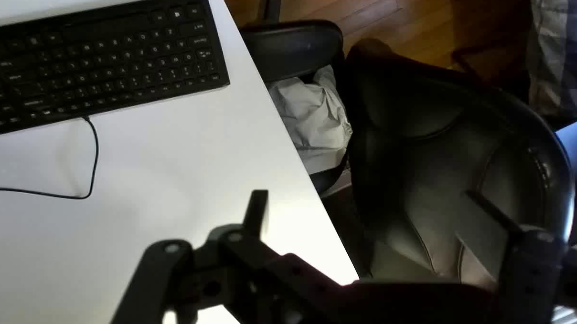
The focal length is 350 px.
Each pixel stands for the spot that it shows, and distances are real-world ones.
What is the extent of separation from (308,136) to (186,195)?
32.6 centimetres

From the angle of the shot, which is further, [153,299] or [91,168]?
[91,168]

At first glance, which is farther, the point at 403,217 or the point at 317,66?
the point at 403,217

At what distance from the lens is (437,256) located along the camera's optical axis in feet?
2.38

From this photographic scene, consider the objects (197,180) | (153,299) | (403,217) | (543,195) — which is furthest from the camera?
(403,217)

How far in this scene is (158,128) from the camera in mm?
580

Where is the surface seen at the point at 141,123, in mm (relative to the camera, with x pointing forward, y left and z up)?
(570, 237, 61)

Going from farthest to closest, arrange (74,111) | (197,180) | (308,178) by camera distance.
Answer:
(308,178)
(197,180)
(74,111)

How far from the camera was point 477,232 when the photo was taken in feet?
0.46

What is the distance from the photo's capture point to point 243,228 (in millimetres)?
123

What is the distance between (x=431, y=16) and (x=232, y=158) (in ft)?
3.54

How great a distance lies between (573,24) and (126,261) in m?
1.20

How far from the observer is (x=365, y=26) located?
128.7 centimetres

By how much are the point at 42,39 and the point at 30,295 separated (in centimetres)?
52.9

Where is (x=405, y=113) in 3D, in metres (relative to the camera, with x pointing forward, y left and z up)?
(0.690, -0.232, 0.095)

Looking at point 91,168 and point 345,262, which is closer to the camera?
point 91,168

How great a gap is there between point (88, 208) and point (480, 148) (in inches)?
26.96

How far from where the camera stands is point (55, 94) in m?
0.51

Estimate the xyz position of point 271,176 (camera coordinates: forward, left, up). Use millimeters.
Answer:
(675, 33, -28)

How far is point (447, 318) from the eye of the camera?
0.08 m

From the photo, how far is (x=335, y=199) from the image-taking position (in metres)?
1.41

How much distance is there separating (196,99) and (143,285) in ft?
1.66

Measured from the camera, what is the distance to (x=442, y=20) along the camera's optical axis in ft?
4.38
